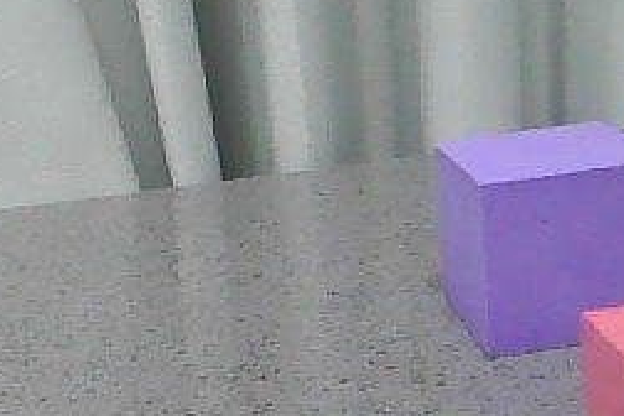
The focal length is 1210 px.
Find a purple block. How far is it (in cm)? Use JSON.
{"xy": [558, 211], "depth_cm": 38.4}
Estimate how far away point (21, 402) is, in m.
0.41
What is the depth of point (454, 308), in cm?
44.2
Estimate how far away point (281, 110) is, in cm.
66.2
